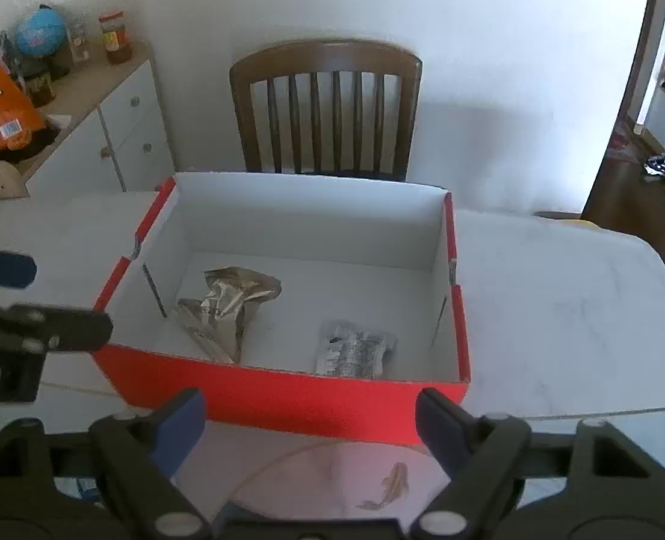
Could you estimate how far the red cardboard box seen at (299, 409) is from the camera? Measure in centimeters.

31.4

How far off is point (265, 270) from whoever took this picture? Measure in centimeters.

48.3

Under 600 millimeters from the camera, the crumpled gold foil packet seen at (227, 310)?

yes

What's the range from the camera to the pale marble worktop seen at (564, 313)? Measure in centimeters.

44.6

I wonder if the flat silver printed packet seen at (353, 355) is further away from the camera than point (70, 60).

no

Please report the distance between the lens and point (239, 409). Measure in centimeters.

33.2

